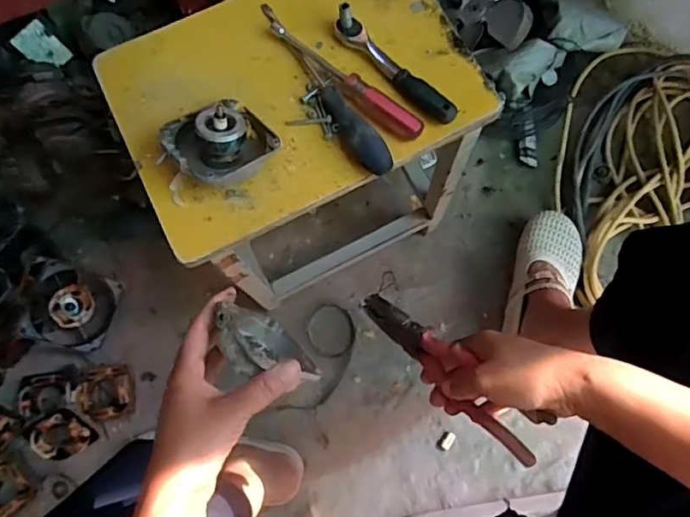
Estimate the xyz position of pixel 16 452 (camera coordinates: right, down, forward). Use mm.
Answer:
(-477, 280, 862)

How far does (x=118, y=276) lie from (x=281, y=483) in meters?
0.441

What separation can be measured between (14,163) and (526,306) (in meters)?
0.836

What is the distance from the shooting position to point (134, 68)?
543mm

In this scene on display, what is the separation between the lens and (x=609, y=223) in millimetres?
887

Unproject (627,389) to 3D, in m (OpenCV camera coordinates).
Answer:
(0.194, 0.090, 0.391)

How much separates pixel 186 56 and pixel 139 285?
0.530 metres

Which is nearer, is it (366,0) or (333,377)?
(366,0)

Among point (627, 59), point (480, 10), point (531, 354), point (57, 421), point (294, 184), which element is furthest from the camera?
point (627, 59)

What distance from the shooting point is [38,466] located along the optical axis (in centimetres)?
86.7

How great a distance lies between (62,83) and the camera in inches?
36.92

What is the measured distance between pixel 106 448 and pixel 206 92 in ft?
1.951

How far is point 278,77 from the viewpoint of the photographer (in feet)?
1.779

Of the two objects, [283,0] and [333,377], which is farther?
[333,377]

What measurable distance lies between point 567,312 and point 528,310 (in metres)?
0.060

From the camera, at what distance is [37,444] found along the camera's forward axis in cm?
85.9

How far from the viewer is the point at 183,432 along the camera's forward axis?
16.31 inches

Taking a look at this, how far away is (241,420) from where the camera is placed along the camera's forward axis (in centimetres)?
41.6

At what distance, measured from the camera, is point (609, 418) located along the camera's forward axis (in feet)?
1.313

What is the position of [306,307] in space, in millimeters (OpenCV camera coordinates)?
(-60, 77, 914)

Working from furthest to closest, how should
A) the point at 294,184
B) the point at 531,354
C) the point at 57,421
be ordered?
the point at 57,421 > the point at 294,184 > the point at 531,354

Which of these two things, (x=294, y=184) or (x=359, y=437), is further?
(x=359, y=437)

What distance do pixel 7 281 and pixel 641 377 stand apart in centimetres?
92.1
